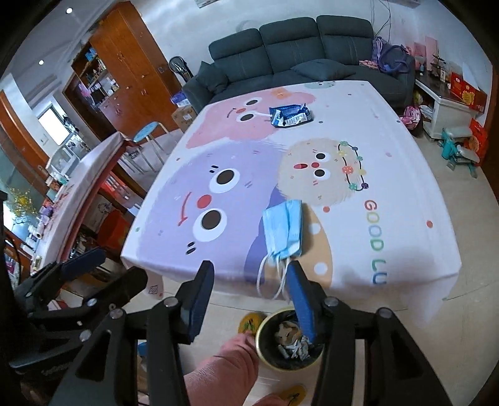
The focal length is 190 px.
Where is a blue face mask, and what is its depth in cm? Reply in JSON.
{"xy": [283, 228], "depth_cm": 24.3}
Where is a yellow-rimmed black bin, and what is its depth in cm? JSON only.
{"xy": [260, 334], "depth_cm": 54.8}
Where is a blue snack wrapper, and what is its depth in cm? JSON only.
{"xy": [290, 115], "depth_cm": 39.9}
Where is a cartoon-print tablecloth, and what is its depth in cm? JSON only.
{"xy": [405, 187], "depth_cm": 23.1}
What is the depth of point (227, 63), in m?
1.513
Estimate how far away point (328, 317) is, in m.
0.071
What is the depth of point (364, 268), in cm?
20.0
